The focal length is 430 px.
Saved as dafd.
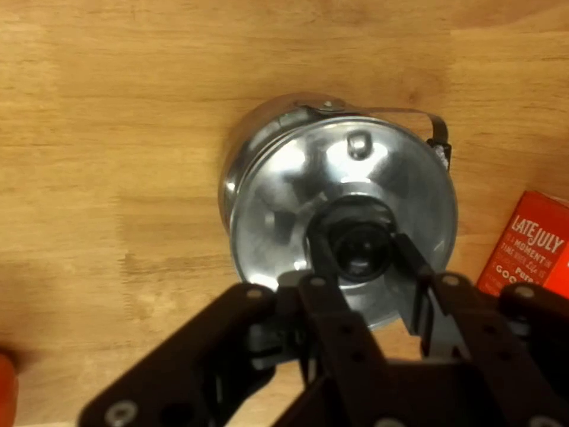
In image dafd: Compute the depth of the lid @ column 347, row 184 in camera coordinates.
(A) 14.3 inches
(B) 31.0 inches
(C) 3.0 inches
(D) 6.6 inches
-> (D) 6.6 inches
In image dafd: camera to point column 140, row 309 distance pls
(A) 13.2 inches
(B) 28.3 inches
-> (A) 13.2 inches
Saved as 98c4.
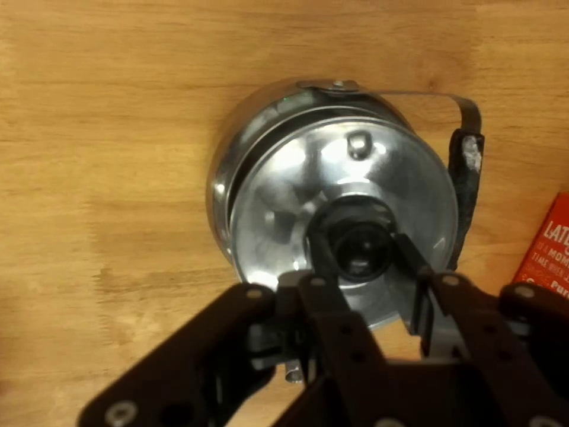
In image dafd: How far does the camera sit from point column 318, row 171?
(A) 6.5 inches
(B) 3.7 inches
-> (A) 6.5 inches
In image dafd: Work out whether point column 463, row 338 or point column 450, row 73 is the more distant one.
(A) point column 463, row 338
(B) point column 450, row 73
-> (B) point column 450, row 73
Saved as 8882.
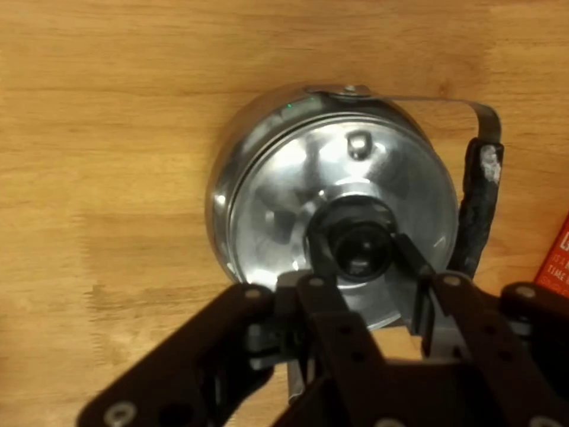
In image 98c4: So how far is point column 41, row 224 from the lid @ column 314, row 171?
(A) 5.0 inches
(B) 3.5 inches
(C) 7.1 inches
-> (C) 7.1 inches
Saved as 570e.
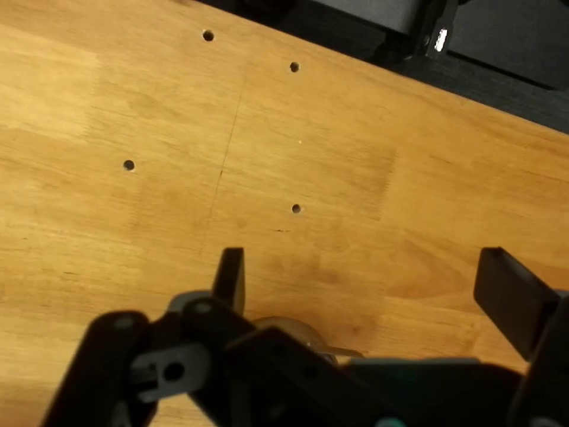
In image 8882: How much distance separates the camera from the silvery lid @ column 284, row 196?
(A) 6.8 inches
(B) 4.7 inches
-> (A) 6.8 inches
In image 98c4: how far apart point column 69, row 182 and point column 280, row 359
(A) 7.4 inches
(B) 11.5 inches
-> (A) 7.4 inches
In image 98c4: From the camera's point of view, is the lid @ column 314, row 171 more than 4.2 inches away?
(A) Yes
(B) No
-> (A) Yes
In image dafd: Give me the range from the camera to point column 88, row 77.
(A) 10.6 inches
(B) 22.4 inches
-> (A) 10.6 inches
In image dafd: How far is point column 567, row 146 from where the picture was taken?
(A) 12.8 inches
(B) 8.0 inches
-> (A) 12.8 inches
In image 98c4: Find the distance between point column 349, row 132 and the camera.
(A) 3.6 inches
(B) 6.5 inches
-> (B) 6.5 inches
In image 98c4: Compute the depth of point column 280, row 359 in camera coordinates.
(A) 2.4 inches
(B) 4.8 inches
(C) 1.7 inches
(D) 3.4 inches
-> (B) 4.8 inches
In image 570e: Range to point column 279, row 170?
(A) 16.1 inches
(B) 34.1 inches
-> (A) 16.1 inches
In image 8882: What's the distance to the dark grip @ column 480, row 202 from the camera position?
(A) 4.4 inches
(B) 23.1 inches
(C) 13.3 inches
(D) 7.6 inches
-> (D) 7.6 inches
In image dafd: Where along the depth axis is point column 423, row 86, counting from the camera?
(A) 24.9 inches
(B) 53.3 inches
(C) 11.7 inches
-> (C) 11.7 inches
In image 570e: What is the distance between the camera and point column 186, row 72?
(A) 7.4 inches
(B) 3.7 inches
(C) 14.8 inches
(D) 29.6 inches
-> (C) 14.8 inches
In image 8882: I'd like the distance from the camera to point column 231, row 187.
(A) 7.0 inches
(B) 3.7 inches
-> (A) 7.0 inches
